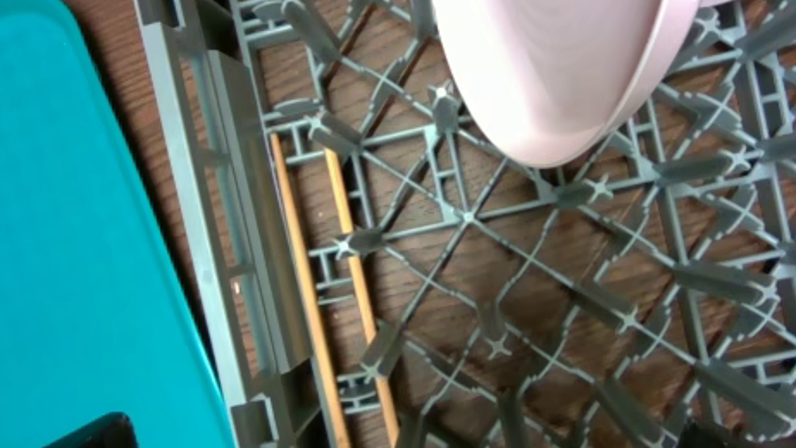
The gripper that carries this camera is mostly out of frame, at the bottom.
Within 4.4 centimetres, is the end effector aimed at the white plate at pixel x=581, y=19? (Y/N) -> N
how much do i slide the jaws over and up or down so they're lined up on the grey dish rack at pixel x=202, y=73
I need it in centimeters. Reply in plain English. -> Relative to where the gripper currently aims, the grey dish rack at pixel x=202, y=73 lies 9 centimetres left and 3 centimetres up.
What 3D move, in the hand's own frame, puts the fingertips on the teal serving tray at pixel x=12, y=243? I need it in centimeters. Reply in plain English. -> The fingertips will meet the teal serving tray at pixel x=12, y=243 after a gripper-frame move of 24 centimetres left, 7 centimetres down and 24 centimetres forward.
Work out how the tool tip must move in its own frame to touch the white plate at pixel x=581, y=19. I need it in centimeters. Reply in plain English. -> In the end effector's own frame, reaching the white plate at pixel x=581, y=19 takes a move of 6 centimetres right, 6 centimetres up and 13 centimetres forward.
